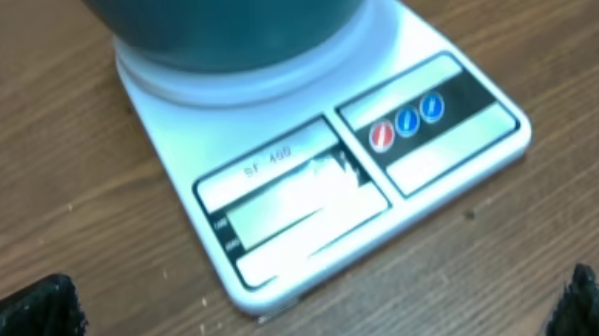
If I'm looking through this camera, how far away is point (504, 110) in inches? 9.0 inches
Point (307, 170) from point (429, 205), distance in inches? 2.1 inches
Estimate the distance from the camera to point (429, 205). (in inches) 8.3 inches
